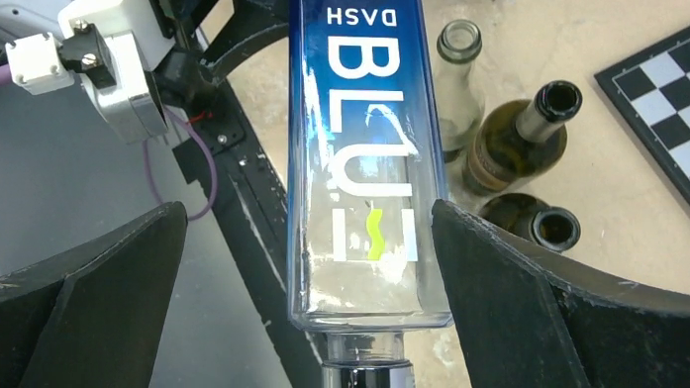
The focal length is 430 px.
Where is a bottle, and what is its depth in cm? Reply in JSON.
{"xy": [519, 145], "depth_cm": 37.1}
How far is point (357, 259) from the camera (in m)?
0.15
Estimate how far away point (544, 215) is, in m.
0.28
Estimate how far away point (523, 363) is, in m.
0.09
